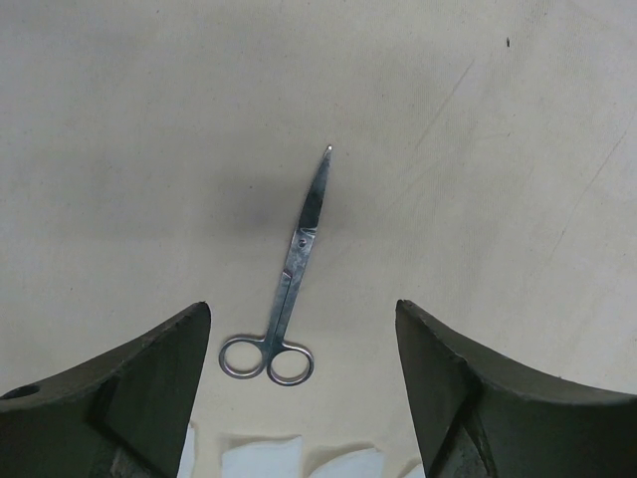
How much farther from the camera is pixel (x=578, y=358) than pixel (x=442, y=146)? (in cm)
~5.8 cm
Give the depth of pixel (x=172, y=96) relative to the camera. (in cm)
~15.9 cm
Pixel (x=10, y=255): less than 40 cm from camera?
yes
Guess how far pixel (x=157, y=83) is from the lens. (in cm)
~15.7 cm
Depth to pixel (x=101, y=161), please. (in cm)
~16.7 cm
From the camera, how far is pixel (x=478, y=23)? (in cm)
~15.7 cm
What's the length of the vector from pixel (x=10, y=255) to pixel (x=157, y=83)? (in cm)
~10.9 cm
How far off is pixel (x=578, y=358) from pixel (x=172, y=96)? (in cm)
~26.5 cm
